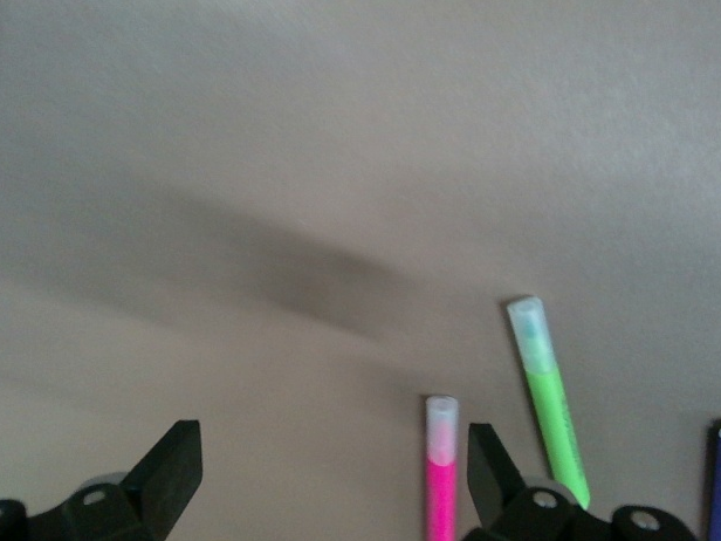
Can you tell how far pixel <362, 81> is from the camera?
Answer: Pixel <362, 81> sits about 18.7 cm away.
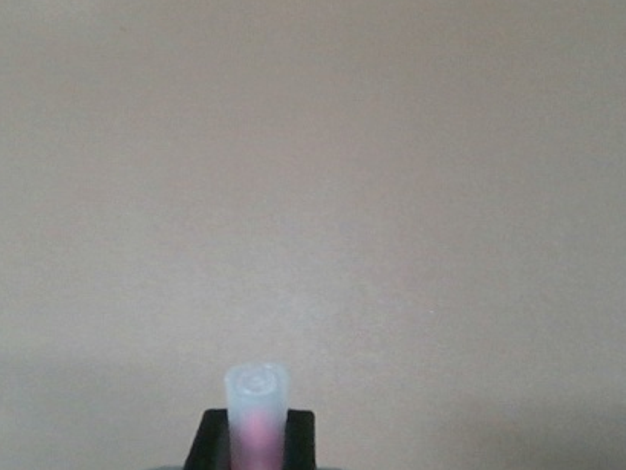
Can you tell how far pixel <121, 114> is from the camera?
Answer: Pixel <121, 114> sits about 42.9 cm away.
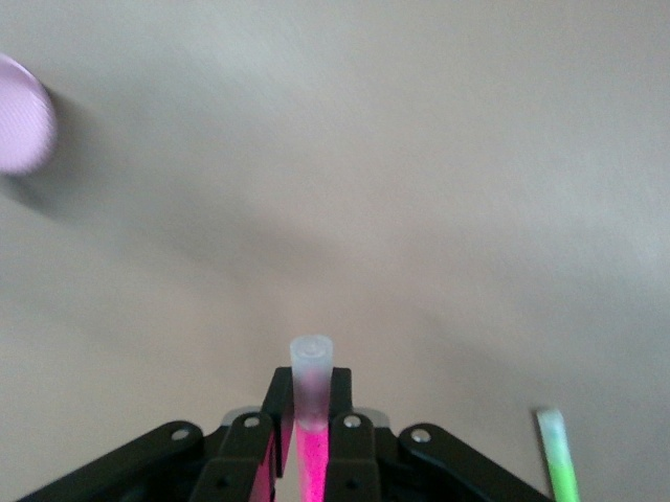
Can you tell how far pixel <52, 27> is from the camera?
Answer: Pixel <52, 27> sits about 27.5 cm away.
